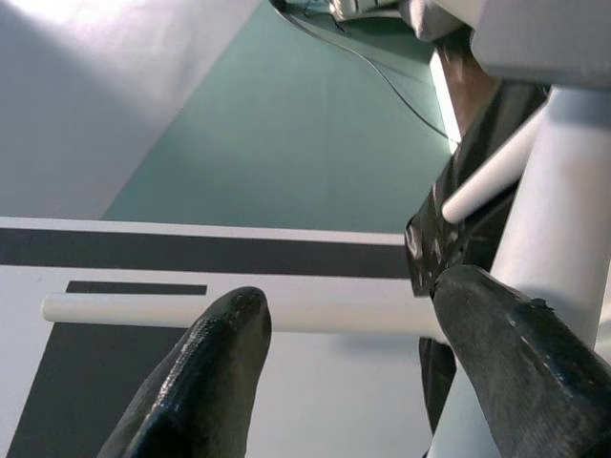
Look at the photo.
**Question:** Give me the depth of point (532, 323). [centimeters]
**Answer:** About 6.8 cm from the camera.

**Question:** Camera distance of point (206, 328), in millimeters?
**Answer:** I'd say 75 mm.

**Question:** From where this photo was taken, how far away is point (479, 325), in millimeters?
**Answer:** I'd estimate 82 mm.

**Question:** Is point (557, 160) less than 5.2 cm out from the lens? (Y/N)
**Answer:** N.

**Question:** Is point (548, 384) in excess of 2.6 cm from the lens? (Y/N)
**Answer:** Y.

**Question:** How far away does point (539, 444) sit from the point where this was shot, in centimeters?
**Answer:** Point (539, 444) sits about 6.2 cm away.

